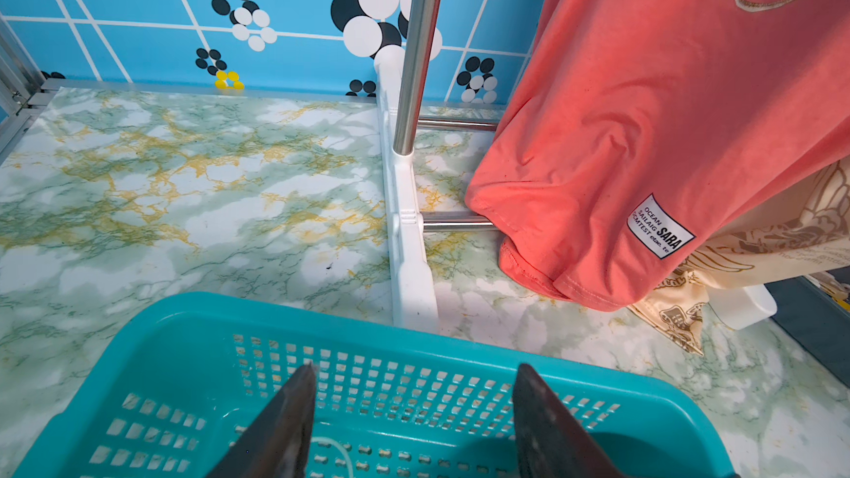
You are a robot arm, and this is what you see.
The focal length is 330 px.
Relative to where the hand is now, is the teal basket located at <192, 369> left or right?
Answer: Left
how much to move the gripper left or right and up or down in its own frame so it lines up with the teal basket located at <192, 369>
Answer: Left 5.4in, down 3.8in
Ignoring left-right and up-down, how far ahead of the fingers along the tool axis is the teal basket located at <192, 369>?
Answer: ~3.0in
